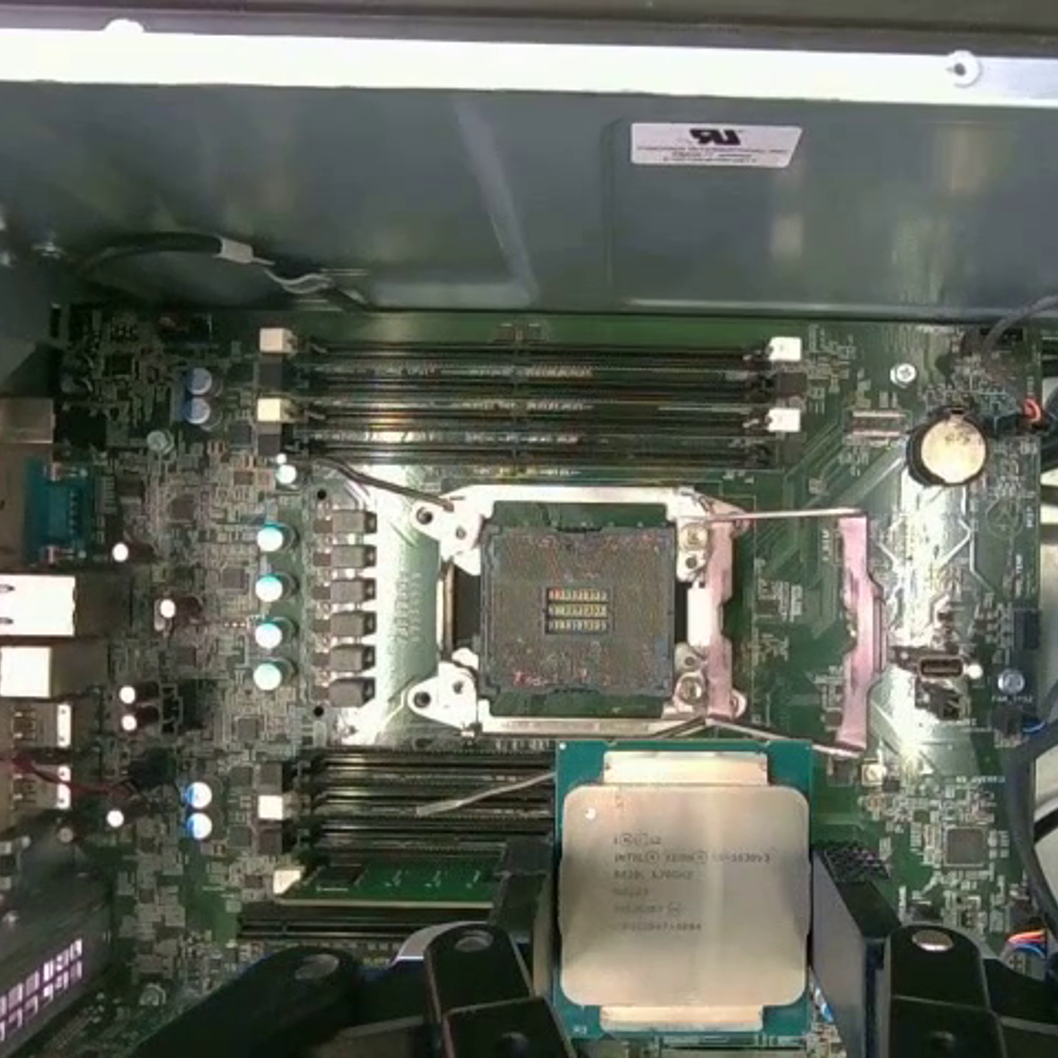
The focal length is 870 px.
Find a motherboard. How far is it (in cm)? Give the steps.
Location: (411, 556)
Endpoints: (57, 681), (1035, 691)
Apparent span = √((1035 - 57)² + (691 - 681)²) = 978 px
True span ≈ 29.2 cm
Depth = focal length × true span / apparent span = 870 × 29.2 / 978 = 26.0 cm
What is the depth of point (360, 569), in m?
0.27
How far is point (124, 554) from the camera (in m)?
0.26
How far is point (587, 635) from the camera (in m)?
0.27
